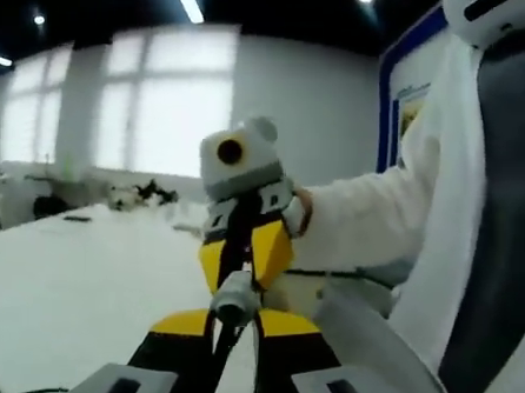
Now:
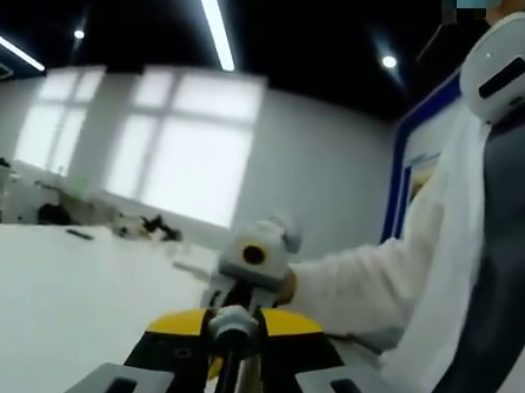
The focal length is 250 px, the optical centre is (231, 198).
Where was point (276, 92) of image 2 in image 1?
[250, 37]
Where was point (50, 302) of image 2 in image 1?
[58, 296]
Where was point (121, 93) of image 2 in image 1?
[93, 67]
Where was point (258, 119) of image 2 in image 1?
[235, 66]
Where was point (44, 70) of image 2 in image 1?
[11, 64]
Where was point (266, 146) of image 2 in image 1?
[248, 93]
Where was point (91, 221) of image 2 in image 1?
[86, 201]
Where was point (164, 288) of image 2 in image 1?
[167, 254]
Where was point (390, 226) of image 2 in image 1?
[384, 160]
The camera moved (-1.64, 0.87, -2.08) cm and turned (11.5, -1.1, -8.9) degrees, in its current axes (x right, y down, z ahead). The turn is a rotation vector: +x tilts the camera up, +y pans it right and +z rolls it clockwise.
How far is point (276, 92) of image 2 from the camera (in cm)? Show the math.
Match in image 1: (250, 37)
Lens distortion: too large to triangulate
Estimated depth ≈ 257.3 cm
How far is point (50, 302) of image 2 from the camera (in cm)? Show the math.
Match in image 1: (58, 296)
Lens distortion: too large to triangulate
Estimated depth ≈ 48.4 cm
